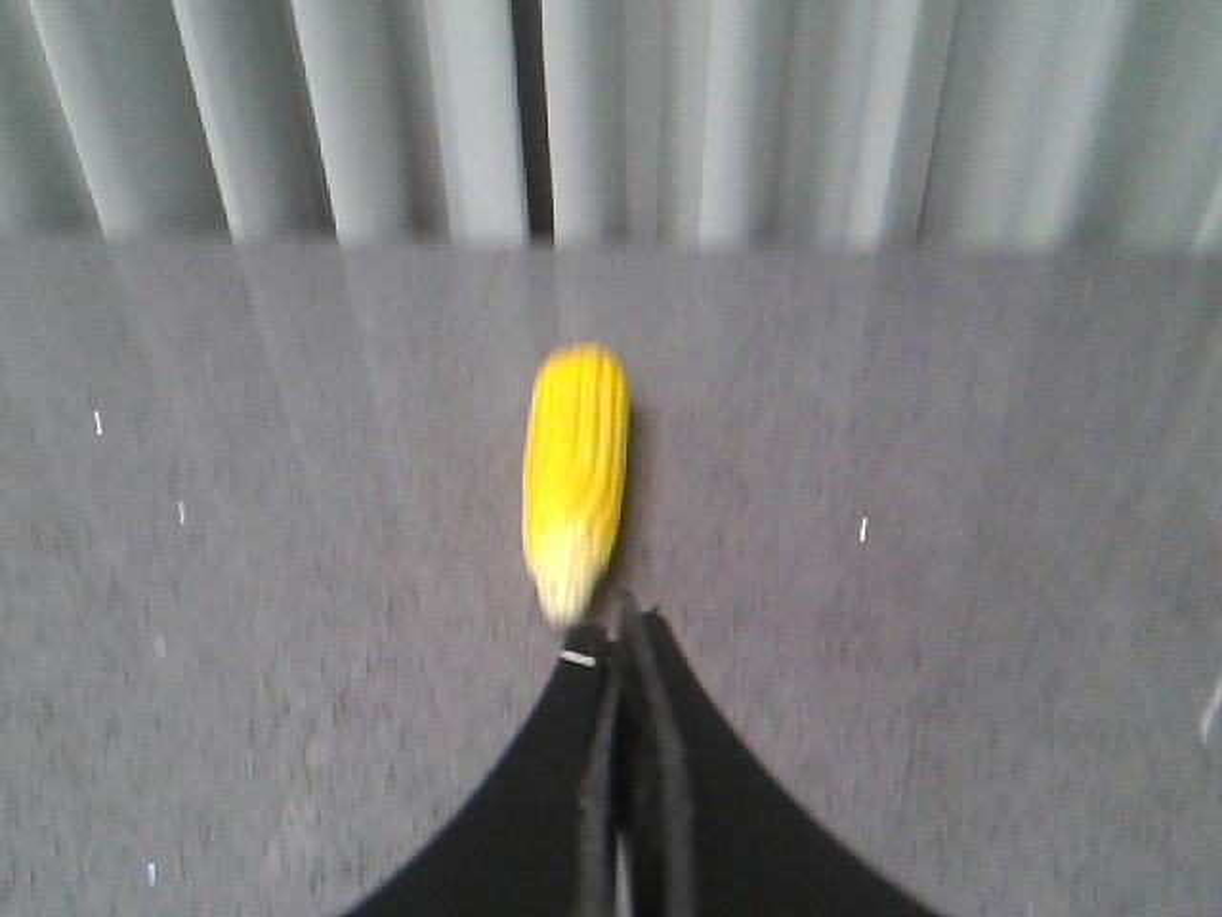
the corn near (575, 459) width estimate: 5 centimeters
